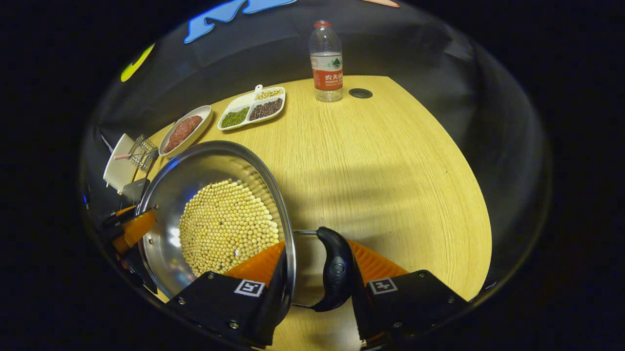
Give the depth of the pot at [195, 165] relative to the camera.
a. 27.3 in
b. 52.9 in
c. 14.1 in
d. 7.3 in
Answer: d
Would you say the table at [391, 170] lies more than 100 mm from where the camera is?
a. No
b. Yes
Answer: b
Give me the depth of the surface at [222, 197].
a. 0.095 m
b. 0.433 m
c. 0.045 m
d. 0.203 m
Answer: d
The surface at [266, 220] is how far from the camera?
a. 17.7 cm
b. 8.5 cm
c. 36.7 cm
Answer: a
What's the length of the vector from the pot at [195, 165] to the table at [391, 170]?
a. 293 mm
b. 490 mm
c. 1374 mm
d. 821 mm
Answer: a
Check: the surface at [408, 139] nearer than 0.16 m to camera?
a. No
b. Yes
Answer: a
